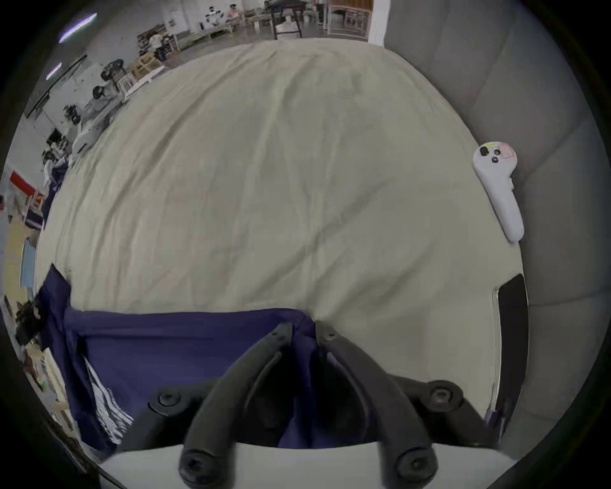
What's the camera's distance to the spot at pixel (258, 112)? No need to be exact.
17 cm
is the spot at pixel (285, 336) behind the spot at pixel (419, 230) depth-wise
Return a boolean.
false
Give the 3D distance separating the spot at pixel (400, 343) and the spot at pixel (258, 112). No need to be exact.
26 cm
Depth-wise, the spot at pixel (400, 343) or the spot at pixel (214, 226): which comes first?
the spot at pixel (400, 343)
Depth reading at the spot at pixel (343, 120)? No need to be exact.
16 cm
